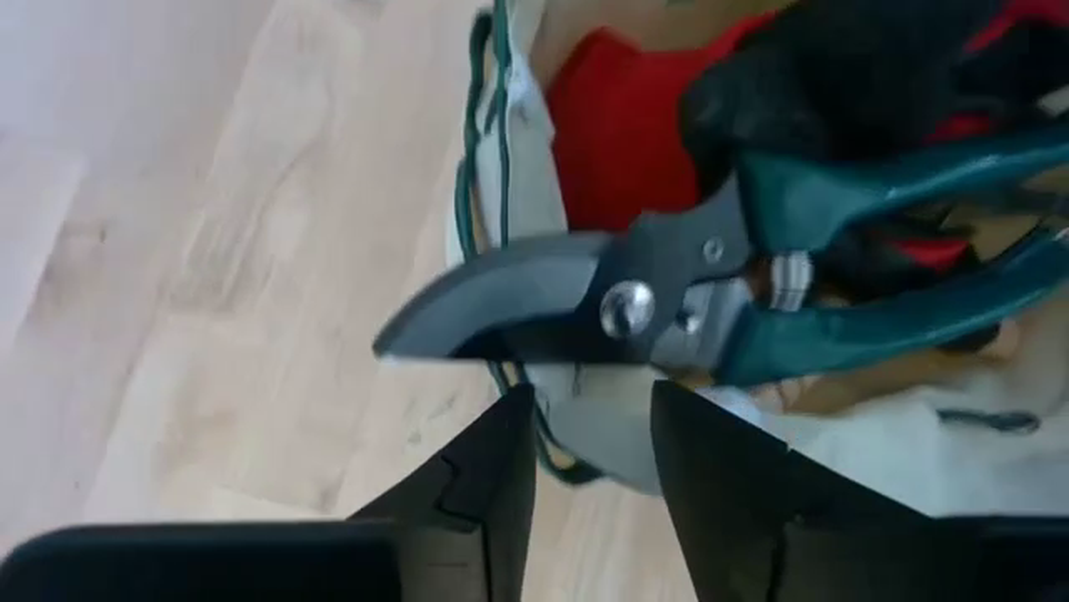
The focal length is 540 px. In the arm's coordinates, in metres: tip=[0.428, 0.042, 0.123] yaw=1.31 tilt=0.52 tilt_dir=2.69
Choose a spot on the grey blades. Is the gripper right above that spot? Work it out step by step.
Grey blades: at (500, 310)
Going straight down, the gripper lands at: (581, 400)
Offset right in the image: about -0.018 m
Offset up in the image: about 0.020 m
Image right, in the arm's axes = (cos(yaw), sin(yaw)) = (cos(1.31), sin(1.31)) = (0.258, 0.966)
Image up, in the arm's axes = (-sin(yaw), cos(yaw)) = (-0.966, 0.258)
Move = offset right * image right + offset up * image up = -0.018 * (0.258, 0.966) + 0.020 * (-0.966, 0.258) = (-0.024, -0.012) m
Target = tip + move = (0.428, 0.042) + (-0.024, -0.012) = (0.404, 0.030) m
Length of the move = sqrt((-0.024)^2 + (-0.012)^2) = 0.027 m
Lined up (within 0.02 m)? 0.027 >= 0.02, so no
